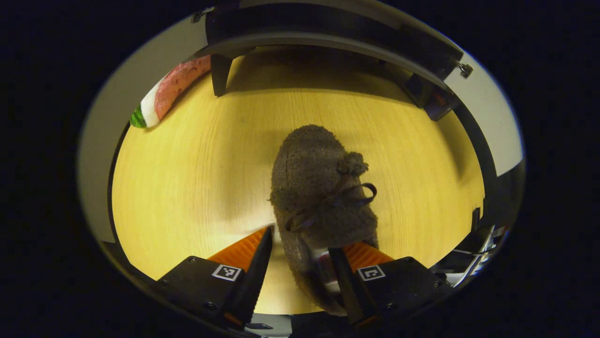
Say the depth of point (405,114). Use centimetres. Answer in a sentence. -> The estimated depth of point (405,114) from the camera is 26.3 centimetres.
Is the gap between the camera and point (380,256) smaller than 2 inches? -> No.
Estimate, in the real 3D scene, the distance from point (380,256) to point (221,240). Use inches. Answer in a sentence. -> distance from point (380,256) to point (221,240) is roughly 6.7 inches
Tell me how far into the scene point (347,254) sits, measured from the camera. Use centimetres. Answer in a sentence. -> The depth of point (347,254) is 9.4 centimetres.
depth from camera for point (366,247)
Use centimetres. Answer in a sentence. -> Relative to the camera, point (366,247) sits at a depth of 10.4 centimetres.
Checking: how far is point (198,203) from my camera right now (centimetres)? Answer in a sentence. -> Seen from the camera, point (198,203) lies at a depth of 15.6 centimetres.
